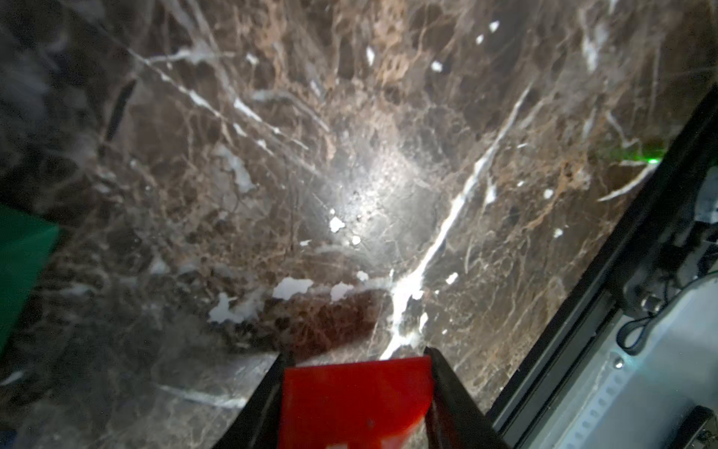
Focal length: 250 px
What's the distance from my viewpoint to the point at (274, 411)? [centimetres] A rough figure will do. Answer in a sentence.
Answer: The camera sees the point at (274, 411) at a depth of 7 cm.
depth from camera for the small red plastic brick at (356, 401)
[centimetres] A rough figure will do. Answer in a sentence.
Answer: The small red plastic brick at (356, 401) has a depth from the camera of 7 cm.
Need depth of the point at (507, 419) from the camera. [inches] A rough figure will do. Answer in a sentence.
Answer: The distance from the camera to the point at (507, 419) is 7 in.
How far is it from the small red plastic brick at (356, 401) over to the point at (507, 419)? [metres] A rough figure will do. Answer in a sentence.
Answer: The distance of the small red plastic brick at (356, 401) from the point at (507, 419) is about 0.17 m.
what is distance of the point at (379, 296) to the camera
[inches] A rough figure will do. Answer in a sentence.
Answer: The point at (379, 296) has a depth from the camera of 4 in.
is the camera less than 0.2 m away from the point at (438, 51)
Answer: yes
